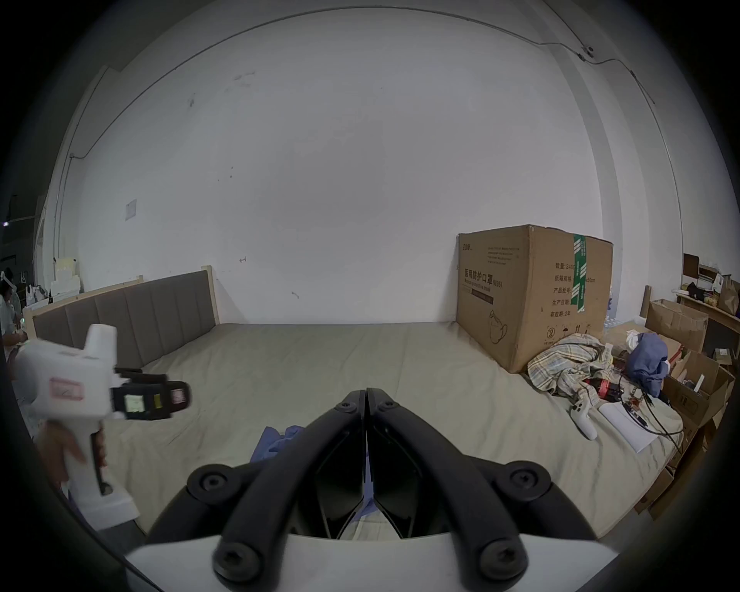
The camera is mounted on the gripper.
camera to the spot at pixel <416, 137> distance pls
100 cm.
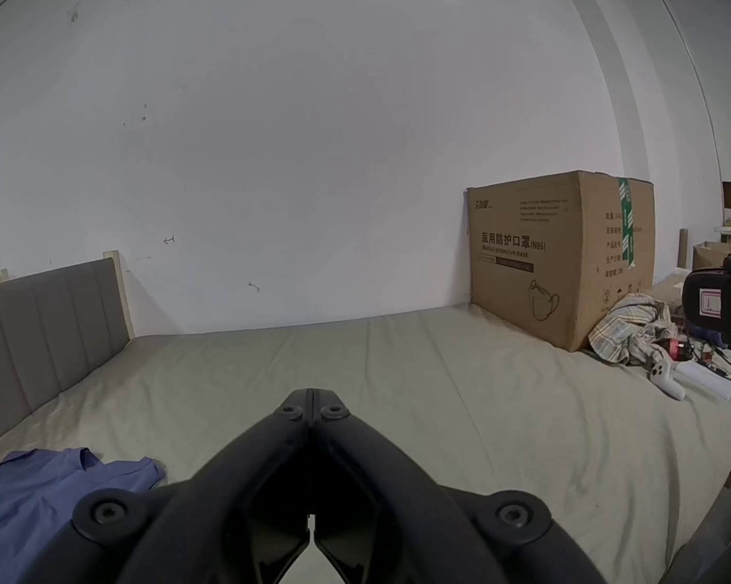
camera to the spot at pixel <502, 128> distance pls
116 cm.
